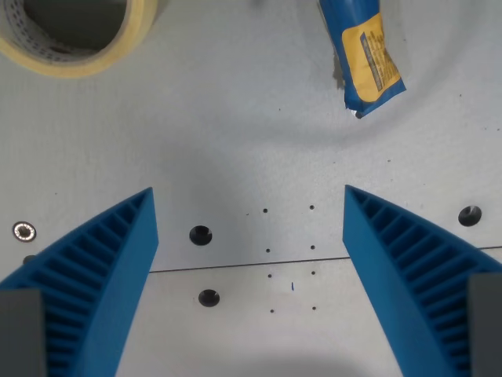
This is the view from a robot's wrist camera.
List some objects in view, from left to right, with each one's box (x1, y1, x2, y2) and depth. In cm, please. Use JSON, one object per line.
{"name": "beige masking tape roll", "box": [0, 0, 158, 78], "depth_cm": 27.3}
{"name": "blue snack bar wrapper", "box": [320, 0, 406, 118], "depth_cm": 28.1}

